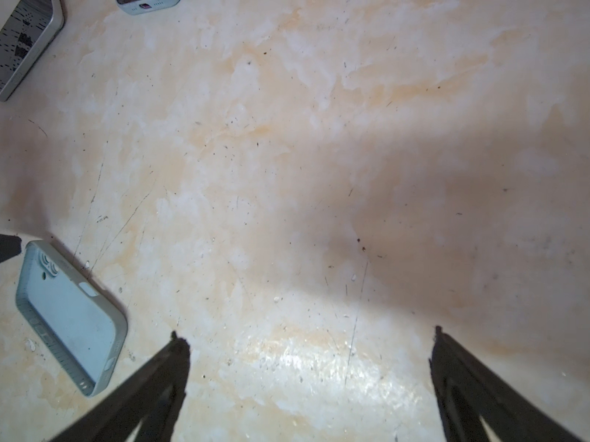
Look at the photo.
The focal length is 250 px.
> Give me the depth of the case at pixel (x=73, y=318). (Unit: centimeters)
24.9 centimeters.
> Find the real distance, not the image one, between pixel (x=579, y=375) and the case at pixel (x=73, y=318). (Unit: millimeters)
364 millimeters.
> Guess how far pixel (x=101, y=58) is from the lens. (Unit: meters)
0.248 meters.
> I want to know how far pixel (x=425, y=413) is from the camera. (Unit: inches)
5.0 inches.
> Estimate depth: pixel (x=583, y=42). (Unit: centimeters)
10.4 centimeters.
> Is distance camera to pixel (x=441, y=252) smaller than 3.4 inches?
No.
